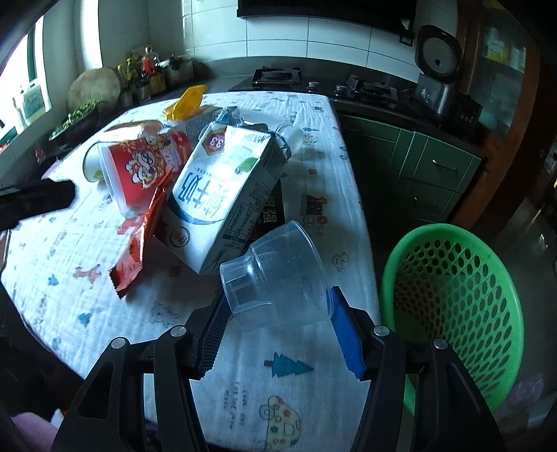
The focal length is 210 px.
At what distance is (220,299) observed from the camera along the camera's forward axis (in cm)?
9.9

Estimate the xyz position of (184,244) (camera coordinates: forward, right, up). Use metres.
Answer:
(0.144, -0.067, -0.006)

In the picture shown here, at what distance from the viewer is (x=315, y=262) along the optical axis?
105 millimetres

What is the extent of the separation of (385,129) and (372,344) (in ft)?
2.552

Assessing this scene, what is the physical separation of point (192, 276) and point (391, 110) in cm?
82.8

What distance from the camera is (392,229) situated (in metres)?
0.996

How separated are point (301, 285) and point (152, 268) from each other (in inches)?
5.73

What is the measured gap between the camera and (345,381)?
4.62 inches

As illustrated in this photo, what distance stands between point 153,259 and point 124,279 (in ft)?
0.164

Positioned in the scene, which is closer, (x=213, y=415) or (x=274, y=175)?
(x=213, y=415)

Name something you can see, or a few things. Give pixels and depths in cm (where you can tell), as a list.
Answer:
- clear plastic cup [279,278]
- white milk carton [223,195]: 14.1 cm
- green basket [453,306]: 28.1 cm

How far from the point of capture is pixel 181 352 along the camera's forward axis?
2.53 inches

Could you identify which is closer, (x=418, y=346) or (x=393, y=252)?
(x=418, y=346)

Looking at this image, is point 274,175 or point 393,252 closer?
point 274,175

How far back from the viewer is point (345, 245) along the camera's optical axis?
0.633 feet

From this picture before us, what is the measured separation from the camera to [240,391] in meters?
0.114

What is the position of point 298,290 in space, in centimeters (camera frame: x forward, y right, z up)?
(10.1, 1.0, -2.6)

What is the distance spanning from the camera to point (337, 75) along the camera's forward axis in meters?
0.880
